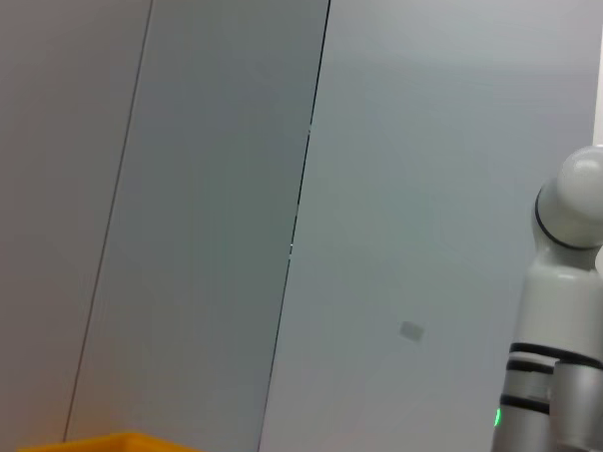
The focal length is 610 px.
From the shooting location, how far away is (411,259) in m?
0.862

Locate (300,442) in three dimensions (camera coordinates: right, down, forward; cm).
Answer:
(-0.2, 30.9, 87.1)

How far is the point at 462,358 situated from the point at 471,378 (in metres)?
0.027

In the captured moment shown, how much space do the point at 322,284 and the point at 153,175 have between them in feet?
1.214

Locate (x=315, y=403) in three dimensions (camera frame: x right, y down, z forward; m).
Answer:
(0.021, 0.255, 0.874)

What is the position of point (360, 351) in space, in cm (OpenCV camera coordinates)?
(8.4, 17.9, 86.5)

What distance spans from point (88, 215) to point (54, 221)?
3.8 cm

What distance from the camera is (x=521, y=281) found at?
807 millimetres

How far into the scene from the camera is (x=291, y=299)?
3.001 ft

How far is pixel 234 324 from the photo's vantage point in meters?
0.793

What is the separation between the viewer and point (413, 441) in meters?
0.817

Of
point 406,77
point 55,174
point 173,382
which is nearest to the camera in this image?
point 55,174

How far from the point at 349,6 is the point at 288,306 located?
18.86 inches

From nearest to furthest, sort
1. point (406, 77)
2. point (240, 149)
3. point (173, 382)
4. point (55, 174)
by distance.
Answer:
point (55, 174), point (173, 382), point (240, 149), point (406, 77)

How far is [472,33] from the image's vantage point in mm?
885

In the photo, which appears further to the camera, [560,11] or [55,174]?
[560,11]

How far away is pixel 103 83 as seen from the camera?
0.537m

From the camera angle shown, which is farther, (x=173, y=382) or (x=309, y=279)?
(x=309, y=279)

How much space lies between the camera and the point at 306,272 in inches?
35.96

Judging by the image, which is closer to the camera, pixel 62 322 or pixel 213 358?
pixel 62 322

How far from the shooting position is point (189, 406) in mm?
710

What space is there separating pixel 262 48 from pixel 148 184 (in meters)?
0.285

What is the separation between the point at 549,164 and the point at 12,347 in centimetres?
67.8
